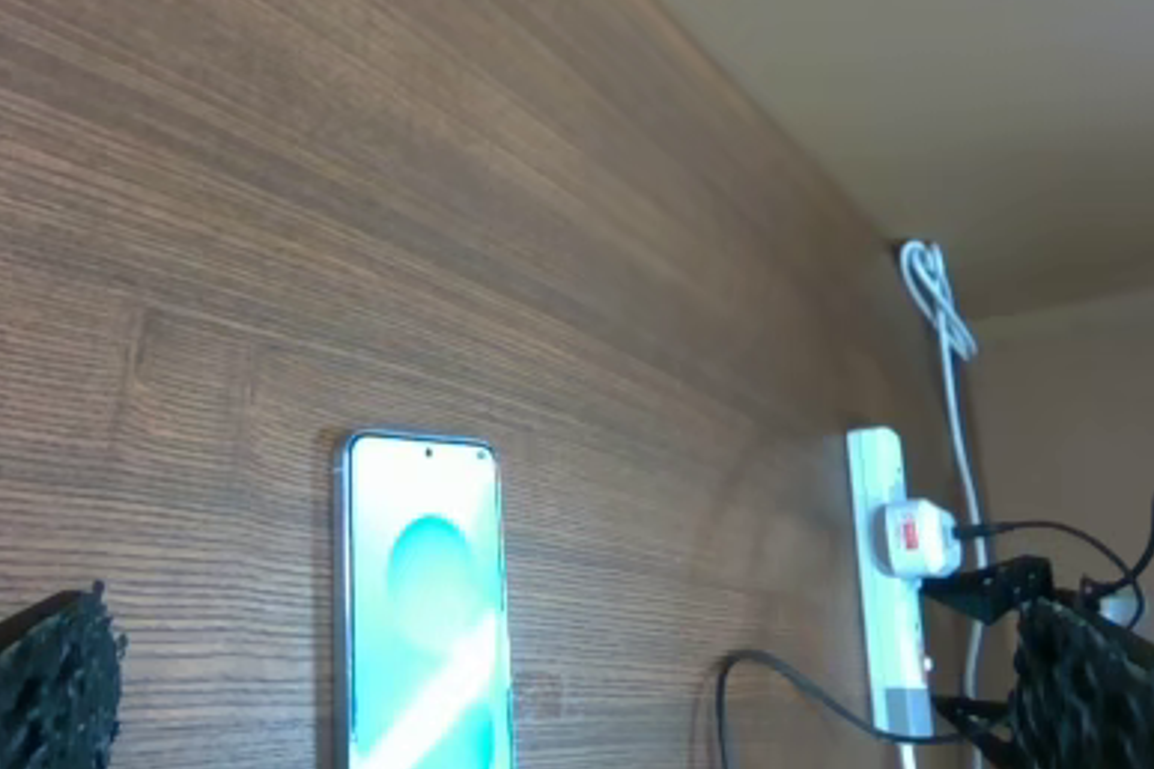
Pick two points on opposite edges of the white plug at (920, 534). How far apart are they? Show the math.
Physical size ≈ 4.9 cm
Edge pixels: (915, 499), (926, 575)
Size in the image = √((926 − 915)² + (575 − 499)²) = 77 px
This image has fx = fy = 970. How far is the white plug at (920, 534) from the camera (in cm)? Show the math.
Distance from the camera = focal length × physical size / size in the image = 970 × 4.9 / 77 = 61.7 cm
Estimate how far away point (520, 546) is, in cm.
36.1
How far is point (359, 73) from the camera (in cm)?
34.6
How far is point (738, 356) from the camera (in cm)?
56.1
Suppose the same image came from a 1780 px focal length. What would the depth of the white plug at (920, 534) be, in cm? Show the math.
Distance from the camera = focal length × physical size / size in the image = 1780 × 4.9 / 77 = 113.3 cm
